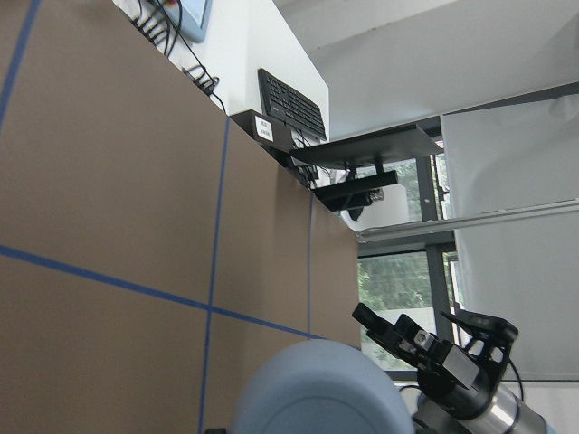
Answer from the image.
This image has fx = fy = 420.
Input: For the log: distance between the spot at pixel (458, 403) and the spot at pixel (460, 374)? Use centimeters.
Output: 3.7 centimetres
Input: The spot at pixel (512, 415) — depth? Use centimeters.
Output: 50.2 centimetres
Input: Give me the direct distance from the spot at pixel (54, 152) to the spot at pixel (242, 362). Use centimeters.
Output: 44.8 centimetres
Input: Depth estimate for the spot at pixel (129, 350), please. Use centimeters.
Output: 53.7 centimetres
Input: How far into the scene is the spot at pixel (132, 324), counting from the camera? Use centimeters.
Output: 54.9 centimetres
Input: The spot at pixel (458, 403) closer than 20 centimetres to the lens?
Output: No
